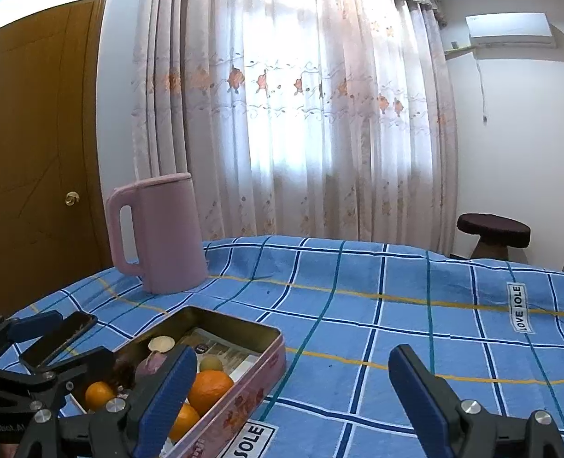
Query: Can you tell me whether the spot at (479, 294) or the spot at (368, 86) is closer to the camera?
Result: That would be the spot at (479, 294).
Query: Length of the straight line joining the spot at (396, 53) and the spot at (479, 294)?
Result: Looks like 192 cm.
Query: Does the spot at (438, 225) appear closer to the camera than the spot at (308, 95) in this picture? Write 1 for yes and 0 for no.
Result: 0
Query: Which has the larger depth value, the spot at (396, 53) or the spot at (354, 62)?
Result: That's the spot at (396, 53).
